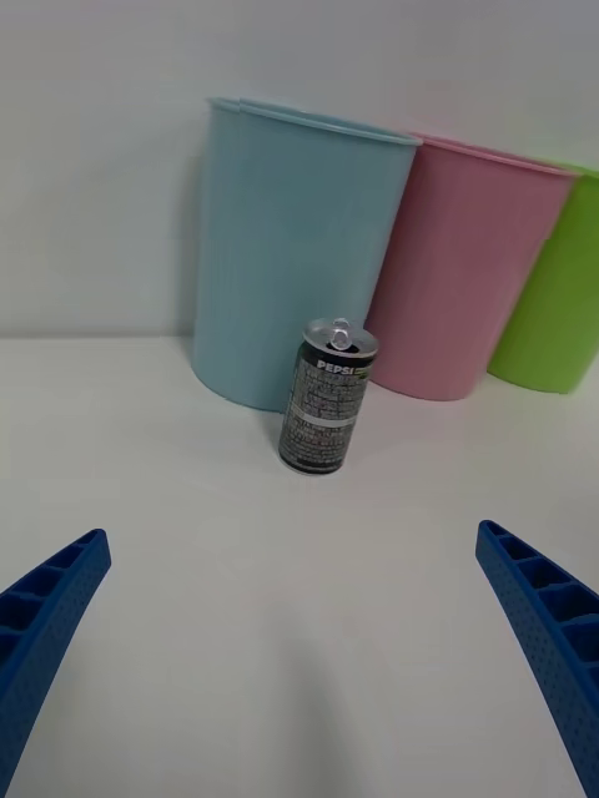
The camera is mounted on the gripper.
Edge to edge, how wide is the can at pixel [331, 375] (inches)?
Probably around 1.9 in.
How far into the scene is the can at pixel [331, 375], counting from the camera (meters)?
0.317 m from the camera.
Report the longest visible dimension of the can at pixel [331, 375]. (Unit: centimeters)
It's about 11.3 cm long.
